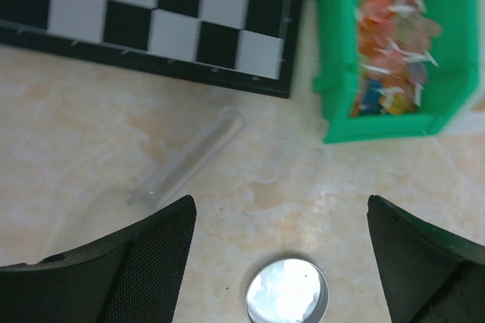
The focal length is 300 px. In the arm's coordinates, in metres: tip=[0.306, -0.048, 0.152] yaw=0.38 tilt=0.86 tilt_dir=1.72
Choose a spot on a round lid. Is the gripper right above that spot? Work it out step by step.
Round lid: at (286, 294)
Going straight down, the gripper lands at: (242, 179)
Error right in the picture ≈ 0.044 m
Error up in the picture ≈ -0.118 m
Picture right, in the arm's axes = (cos(yaw), sin(yaw)) = (cos(0.38), sin(0.38)) = (0.929, 0.371)
Picture up, in the arm's axes = (-sin(yaw), cos(yaw)) = (-0.371, 0.929)
Move = error right · picture right + error up · picture up = 0.044 · (0.929, 0.371) + (-0.118) · (-0.371, 0.929) = (0.085, -0.093) m
Target = tip + move = (0.306, -0.048) + (0.085, -0.093) = (0.391, -0.141) m
Length of the move = √(0.085² + (-0.093)²) = 0.126 m
Lined up (within 0.02 m)? 0.126 ≥ 0.02, so no
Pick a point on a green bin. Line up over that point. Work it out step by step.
Green bin: at (336, 76)
Going straight down, the gripper lands at: (242, 179)
Error right in the picture ≈ 0.066 m
Error up in the picture ≈ 0.087 m
Picture right, in the arm's axes = (cos(yaw), sin(yaw)) = (cos(0.38), sin(0.38)) = (0.929, 0.371)
Picture up, in the arm's axes = (-sin(yaw), cos(yaw)) = (-0.371, 0.929)
Move = error right · picture right + error up · picture up = 0.066 · (0.929, 0.371) + 0.087 · (-0.371, 0.929) = (0.029, 0.105) m
Target = tip + move = (0.306, -0.048) + (0.029, 0.105) = (0.335, 0.057) m
Length of the move = √(0.029² + 0.105²) = 0.109 m
Already lined up (within 0.02 m)? 0.109 ≥ 0.02, so no
